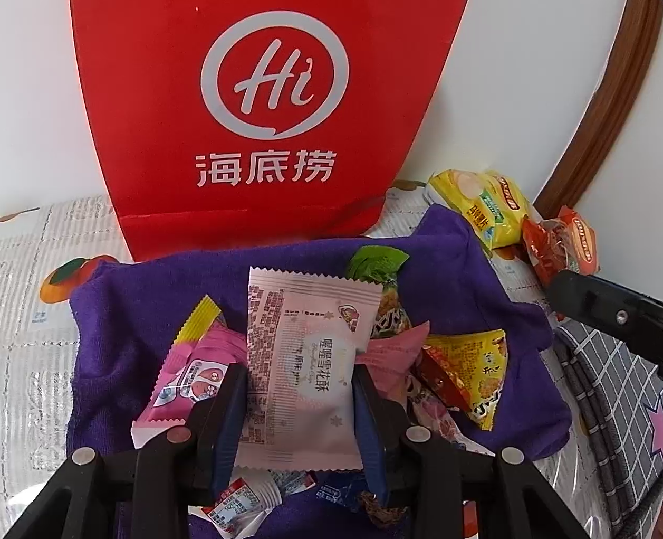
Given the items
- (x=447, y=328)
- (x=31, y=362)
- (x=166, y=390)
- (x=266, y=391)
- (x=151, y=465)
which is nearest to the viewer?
(x=151, y=465)

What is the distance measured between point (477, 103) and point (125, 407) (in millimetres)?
475

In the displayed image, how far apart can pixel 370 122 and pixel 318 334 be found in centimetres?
15.4

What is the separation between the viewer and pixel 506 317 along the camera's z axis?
25.9 cm

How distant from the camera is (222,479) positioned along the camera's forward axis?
6.6 cm

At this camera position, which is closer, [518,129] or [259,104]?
[259,104]

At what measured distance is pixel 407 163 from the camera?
39.7cm

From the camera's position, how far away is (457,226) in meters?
0.304

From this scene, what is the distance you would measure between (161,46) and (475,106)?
1.228 ft

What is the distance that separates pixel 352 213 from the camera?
0.894 ft

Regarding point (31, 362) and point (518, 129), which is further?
point (518, 129)

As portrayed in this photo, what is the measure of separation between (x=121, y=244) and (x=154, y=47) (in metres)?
0.189

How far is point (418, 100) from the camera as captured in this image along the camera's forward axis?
7.73 inches

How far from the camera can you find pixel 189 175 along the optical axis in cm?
19.1

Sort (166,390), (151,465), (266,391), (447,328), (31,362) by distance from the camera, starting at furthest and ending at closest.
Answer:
(447,328) → (31,362) → (166,390) → (266,391) → (151,465)

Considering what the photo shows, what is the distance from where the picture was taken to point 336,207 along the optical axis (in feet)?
0.847

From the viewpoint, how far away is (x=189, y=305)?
8.23 inches

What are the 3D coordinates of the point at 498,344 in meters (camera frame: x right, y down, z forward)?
(0.111, 0.047, 0.189)

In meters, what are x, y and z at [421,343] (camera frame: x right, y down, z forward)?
(0.051, 0.041, 0.174)

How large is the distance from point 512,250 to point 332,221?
267mm

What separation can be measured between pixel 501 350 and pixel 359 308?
13.0 centimetres

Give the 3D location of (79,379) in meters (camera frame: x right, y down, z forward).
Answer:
(-0.133, 0.058, 0.126)

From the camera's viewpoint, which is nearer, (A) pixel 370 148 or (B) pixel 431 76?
(B) pixel 431 76
